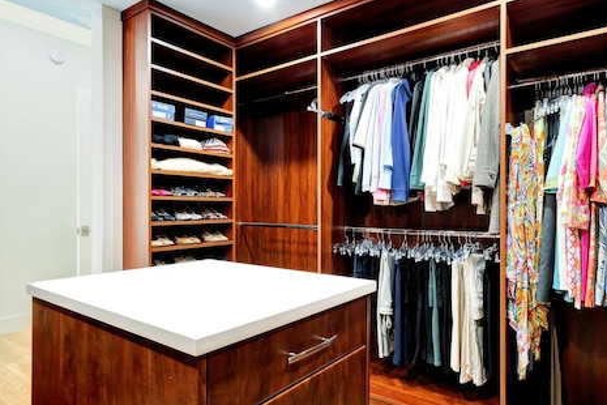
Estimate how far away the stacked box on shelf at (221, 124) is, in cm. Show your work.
Opposite edges: (207, 120), (233, 125)
Real size: about 19.0 cm
Size in the image = sqrt((233 - 207)^2 + (125 - 120)^2) = 26 px
Focal length: about 400 px
Distance from the camera = focal length * real size / size in the image = 400 * 19.0 / 26 = 292.3 cm
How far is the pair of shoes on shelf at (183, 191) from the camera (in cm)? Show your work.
Opposite edges: (170, 191), (198, 191)
Real size: about 18.7 cm
Size in the image = 198 - 170 = 28 px
Distance from the camera = focal length * real size / size in the image = 400 * 18.7 / 28 = 267.1 cm
